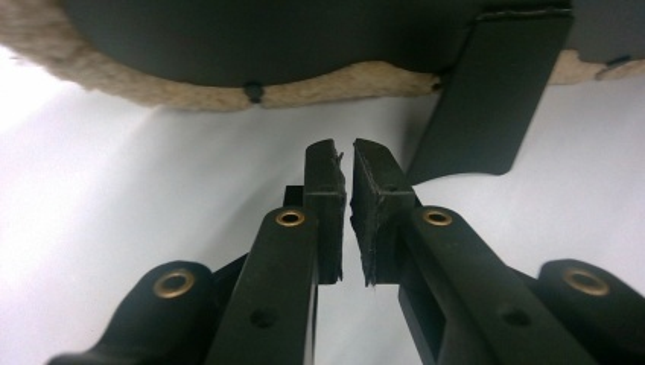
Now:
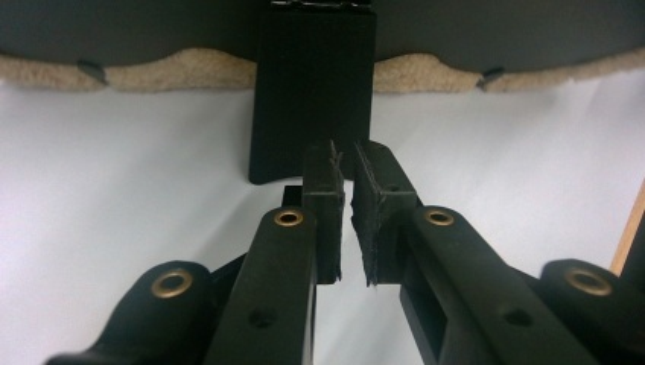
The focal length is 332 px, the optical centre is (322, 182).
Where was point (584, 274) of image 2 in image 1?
on the gripper
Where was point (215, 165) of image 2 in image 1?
[264, 168]
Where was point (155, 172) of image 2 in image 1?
[208, 174]
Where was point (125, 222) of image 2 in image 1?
[180, 222]
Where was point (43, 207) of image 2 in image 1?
[104, 205]
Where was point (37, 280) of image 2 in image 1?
[100, 275]
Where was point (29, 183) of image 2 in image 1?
[92, 182]
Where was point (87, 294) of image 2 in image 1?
hidden
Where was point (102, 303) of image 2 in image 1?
hidden
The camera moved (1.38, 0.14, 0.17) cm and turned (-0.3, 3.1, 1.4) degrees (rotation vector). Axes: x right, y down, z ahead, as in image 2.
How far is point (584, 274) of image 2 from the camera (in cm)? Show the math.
Same point in image 1: it moves with the camera, so can't triangulate
Depth ≈ 6.2 cm
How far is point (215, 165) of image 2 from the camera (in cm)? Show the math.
Same point in image 1: (264, 168)
Lens distortion: small
Corrected for the turn = (264, 168) rotated by (0.3, -3.1, -1.4) degrees = (245, 168)
Parallax in x = 245 - 215 = 30 px
Pixels from centre = 245 - 322 = -77 px
Depth = (focal length × move right - pixels from centre × move ahead) / parallax = (332 × 1.38 - (-77) × 0.17) / 30 = (458.16 - (-13.09)) / 30 = 471.25 / 30 = 15.7 cm
